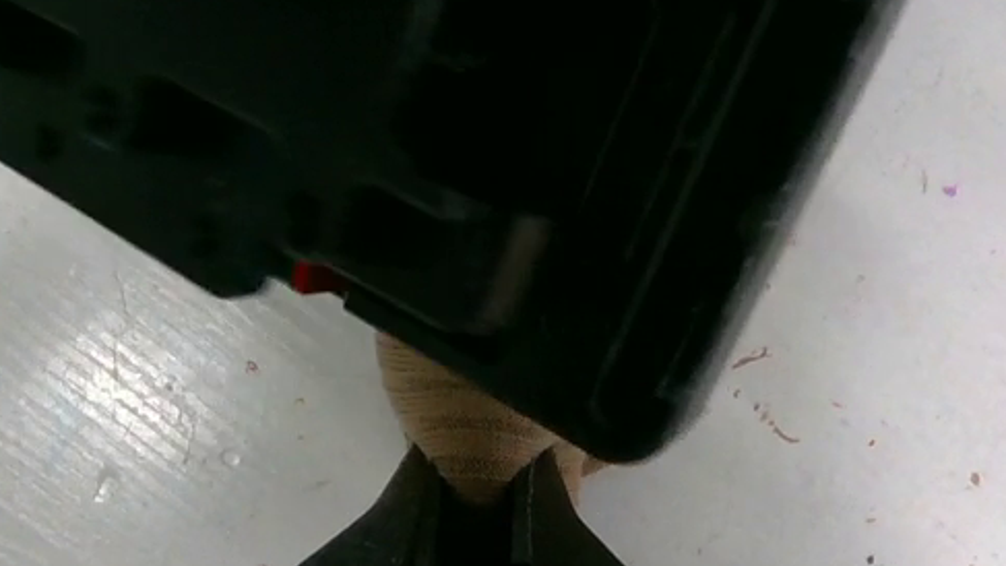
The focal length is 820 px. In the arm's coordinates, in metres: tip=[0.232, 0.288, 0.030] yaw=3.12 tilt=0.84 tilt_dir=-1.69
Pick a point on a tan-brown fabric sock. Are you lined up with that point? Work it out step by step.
Tan-brown fabric sock: at (472, 436)
Spot straight below the gripper: (478, 444)
Gap right in the image ~ -0.003 m
Gap up in the image ~ 0.008 m
Image right, in the arm's axes = (cos(yaw), sin(yaw)) = (cos(3.12), sin(3.12)) = (-1.000, 0.022)
Image up, in the arm's axes = (-sin(yaw), cos(yaw)) = (-0.022, -1.000)
Move = gap right * image right + gap up * image up = -0.003 * (-1.000, 0.022) + 0.008 * (-0.022, -1.000) = (0.003, -0.008) m
Goal = tip + move = (0.232, 0.288) + (0.003, -0.008) = (0.235, 0.280) m
Length of the move = sqrt(0.003**2 + (-0.008)**2) = 0.009 m
Lined up (within 0.02 m)? 0.009 < 0.02, so yes
